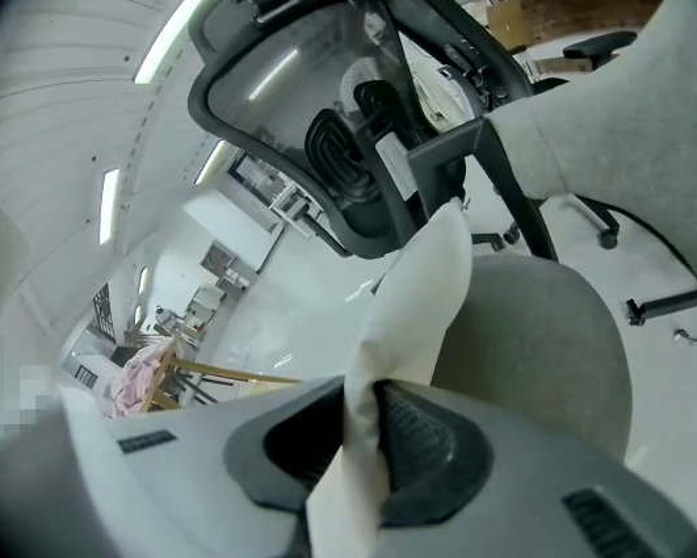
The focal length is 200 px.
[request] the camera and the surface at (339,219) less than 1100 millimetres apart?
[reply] yes
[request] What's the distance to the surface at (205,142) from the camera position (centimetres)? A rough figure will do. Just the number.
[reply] 330
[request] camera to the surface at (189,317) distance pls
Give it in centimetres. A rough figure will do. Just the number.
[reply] 460
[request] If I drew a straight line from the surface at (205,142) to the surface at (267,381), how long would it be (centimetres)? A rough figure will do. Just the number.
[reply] 494
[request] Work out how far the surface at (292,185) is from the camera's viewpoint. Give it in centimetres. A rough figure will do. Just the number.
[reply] 254
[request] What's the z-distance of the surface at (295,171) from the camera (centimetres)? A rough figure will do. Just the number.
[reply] 43
